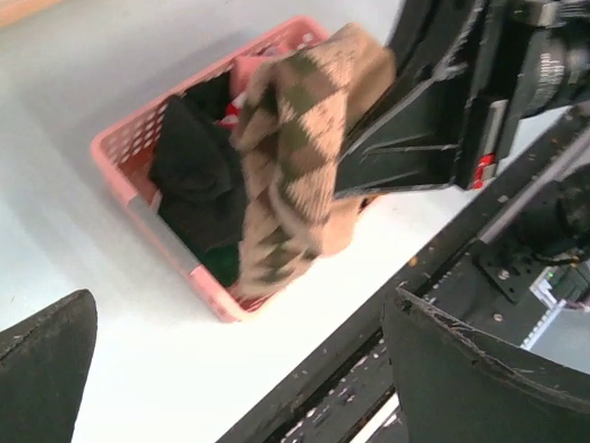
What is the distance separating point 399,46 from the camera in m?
0.259

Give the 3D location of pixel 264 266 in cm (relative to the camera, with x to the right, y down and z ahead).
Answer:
(-1.9, 2.7, 29.4)

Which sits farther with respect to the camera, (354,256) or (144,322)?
(354,256)

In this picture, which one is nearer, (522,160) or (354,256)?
(354,256)

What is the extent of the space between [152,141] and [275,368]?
26.1 centimetres

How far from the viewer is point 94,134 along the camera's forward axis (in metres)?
0.497

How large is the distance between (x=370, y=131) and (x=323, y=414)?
327 millimetres

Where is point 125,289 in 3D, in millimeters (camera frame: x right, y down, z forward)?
(-163, 65, 451)

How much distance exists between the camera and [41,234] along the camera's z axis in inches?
17.34

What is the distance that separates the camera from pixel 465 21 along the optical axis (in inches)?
9.02

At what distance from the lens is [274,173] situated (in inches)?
9.20

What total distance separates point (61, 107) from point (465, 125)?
413 millimetres

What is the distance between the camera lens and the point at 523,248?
0.631 meters

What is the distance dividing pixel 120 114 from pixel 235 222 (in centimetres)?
19.7

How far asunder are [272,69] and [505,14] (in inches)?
4.25

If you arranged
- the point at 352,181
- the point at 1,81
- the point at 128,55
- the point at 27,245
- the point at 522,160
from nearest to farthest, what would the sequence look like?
the point at 352,181 → the point at 27,245 → the point at 1,81 → the point at 128,55 → the point at 522,160

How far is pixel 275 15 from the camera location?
2.118 feet

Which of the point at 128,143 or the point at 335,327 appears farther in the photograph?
the point at 335,327

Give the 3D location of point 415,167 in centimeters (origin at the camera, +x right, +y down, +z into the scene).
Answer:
(6.5, -2.9, 27.4)

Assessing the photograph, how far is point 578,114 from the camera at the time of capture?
2.623 feet

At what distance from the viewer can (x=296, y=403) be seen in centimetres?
47.5

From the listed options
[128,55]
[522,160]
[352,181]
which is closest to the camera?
[352,181]

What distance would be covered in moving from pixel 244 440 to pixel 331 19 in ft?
1.768
